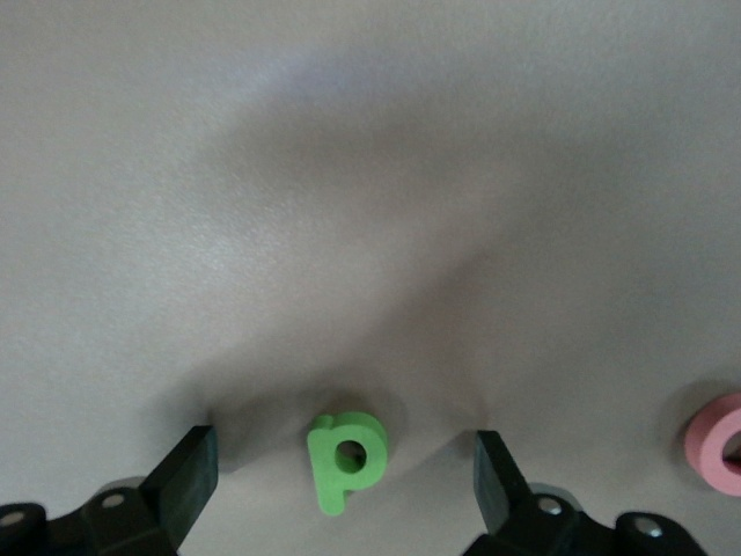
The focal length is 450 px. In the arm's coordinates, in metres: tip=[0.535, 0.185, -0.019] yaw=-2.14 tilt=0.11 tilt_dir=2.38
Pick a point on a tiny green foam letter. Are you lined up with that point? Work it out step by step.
Tiny green foam letter: pixel (340, 474)
Going straight down, the gripper lands at: (345, 452)
Error right in the picture ≈ 0.000 m
Error up in the picture ≈ 0.005 m, after correcting for the viewing angle (in raw pixels, the point is below the landing spot)
Picture right, in the arm's axes = (cos(yaw), sin(yaw)) = (cos(-2.14), sin(-2.14)) = (-0.539, -0.842)
Picture up, in the arm's axes = (-sin(yaw), cos(yaw)) = (0.842, -0.539)
Move = error right · picture right + error up · picture up = 0.000 · (-0.539, -0.842) + 0.005 · (0.842, -0.539) = (0.004, -0.003) m
New position = tip + move = (0.535, 0.185) + (0.004, -0.003) = (0.539, 0.182) m
Length of the move = √(0.004² + (-0.003)²) = 0.005 m
Lined up (within 0.02 m)? 0.005 < 0.02, so yes
